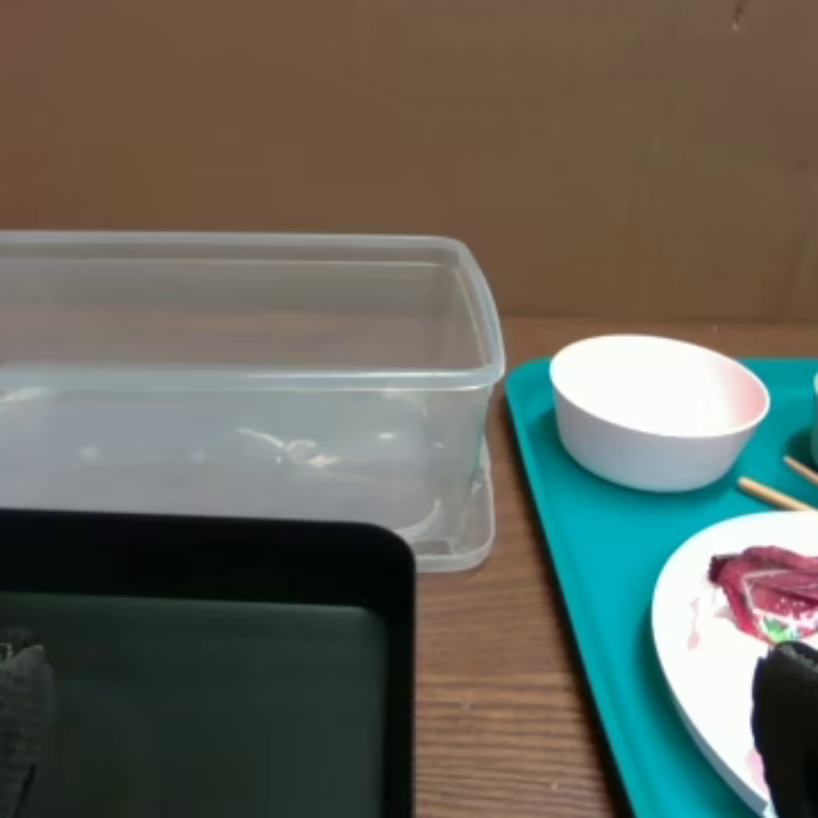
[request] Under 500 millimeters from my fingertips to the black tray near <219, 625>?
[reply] yes
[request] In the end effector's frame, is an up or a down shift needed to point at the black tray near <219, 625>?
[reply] down
